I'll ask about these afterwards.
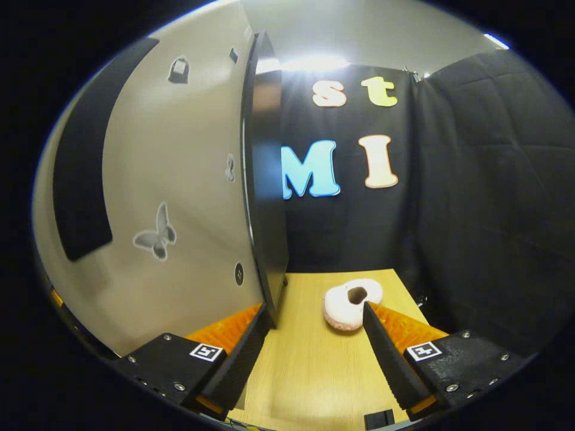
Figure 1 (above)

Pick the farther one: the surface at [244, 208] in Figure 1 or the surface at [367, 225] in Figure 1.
the surface at [367, 225] in Figure 1
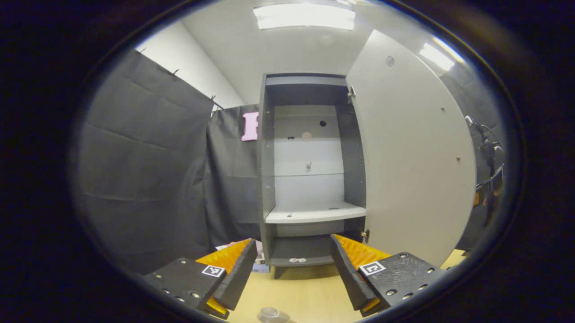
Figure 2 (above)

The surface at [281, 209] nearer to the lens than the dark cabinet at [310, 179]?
yes
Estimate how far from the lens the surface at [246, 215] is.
101.2 centimeters
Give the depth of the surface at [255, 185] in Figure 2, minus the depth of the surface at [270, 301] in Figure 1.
66.6 centimeters
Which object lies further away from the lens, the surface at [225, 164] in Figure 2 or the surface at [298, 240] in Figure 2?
the surface at [225, 164] in Figure 2
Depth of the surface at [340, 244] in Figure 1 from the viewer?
82.3 centimeters
